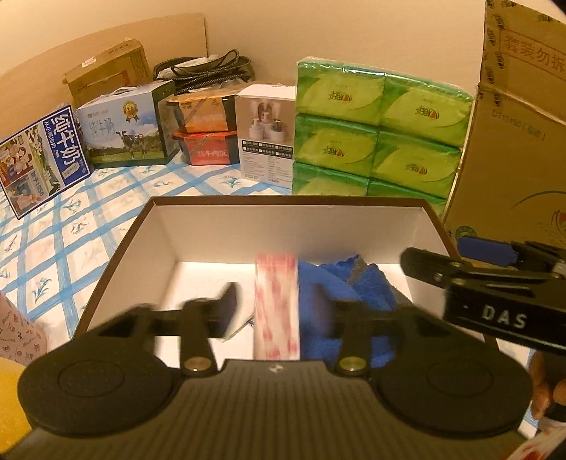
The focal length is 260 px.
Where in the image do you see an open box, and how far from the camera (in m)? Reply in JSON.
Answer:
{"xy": [283, 202], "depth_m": 0.299}

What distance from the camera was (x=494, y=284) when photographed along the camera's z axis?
0.310 ft

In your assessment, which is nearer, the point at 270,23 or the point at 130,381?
the point at 130,381

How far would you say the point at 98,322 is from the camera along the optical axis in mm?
188

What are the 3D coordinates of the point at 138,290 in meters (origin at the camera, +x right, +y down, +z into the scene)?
(-0.156, 0.076, 0.266)

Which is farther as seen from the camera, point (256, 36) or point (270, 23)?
point (256, 36)

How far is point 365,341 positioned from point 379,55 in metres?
1.009

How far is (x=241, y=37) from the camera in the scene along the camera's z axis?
1.165 meters

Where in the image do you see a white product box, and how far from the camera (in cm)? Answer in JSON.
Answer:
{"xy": [267, 134], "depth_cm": 47.0}

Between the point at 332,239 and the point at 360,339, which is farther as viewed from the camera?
the point at 332,239

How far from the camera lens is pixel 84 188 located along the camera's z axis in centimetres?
56.8

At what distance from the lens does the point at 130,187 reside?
55.4 centimetres

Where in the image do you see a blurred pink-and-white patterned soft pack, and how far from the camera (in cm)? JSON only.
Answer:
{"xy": [278, 304], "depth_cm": 15.0}

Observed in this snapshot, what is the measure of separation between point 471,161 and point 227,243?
0.357 m

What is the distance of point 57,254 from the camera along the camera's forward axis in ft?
1.251

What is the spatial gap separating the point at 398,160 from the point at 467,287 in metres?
0.297

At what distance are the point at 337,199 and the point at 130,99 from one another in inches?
21.96

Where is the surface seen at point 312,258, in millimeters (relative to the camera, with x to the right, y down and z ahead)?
(49, 46, 355)

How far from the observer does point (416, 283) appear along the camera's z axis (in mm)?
303

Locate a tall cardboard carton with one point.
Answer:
[513, 159]

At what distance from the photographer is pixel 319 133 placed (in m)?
0.392

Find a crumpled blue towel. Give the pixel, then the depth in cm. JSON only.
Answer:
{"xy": [357, 283], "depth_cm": 29.6}
